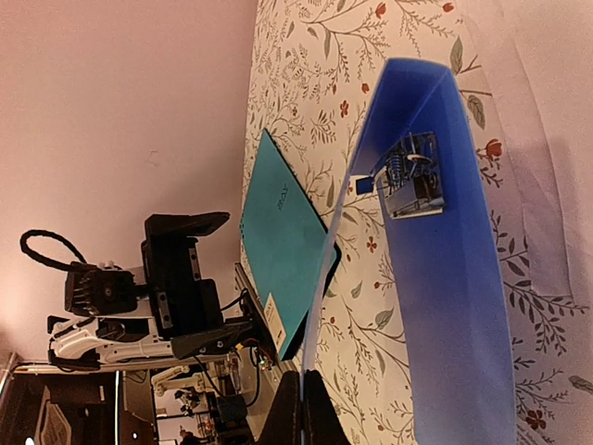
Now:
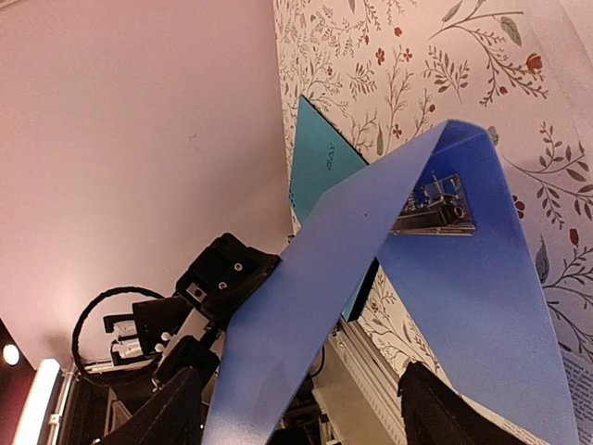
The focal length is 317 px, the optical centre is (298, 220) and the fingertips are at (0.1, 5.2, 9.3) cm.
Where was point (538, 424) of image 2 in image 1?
out of view
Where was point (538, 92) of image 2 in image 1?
[492, 179]
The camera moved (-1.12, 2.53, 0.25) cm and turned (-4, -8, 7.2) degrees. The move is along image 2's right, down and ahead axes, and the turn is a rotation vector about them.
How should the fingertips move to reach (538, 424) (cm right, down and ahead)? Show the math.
Match in image 1: out of view, so can't triangulate
Depth by eye: about 15.4 cm
Right of the camera: about 18.0 cm
Down from the camera: about 15.2 cm
Offset = (right, down, depth) - fingertips = (18.0, 15.2, 15.4) - (0.1, 5.2, 9.3) = (17.9, 10.0, 6.1) cm
Between the fingers? no
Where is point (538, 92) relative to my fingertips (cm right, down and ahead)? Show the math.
Match in image 1: (492, 179)
Lens distortion: too large to triangulate
Depth by eye: about 13.6 cm
Right of the camera: about 13.9 cm
Down from the camera: about -7.4 cm
Offset = (right, down, depth) - fingertips = (13.9, -7.4, 13.6) - (0.1, 5.2, 9.3) = (13.8, -12.6, 4.3) cm
Between the fingers? no
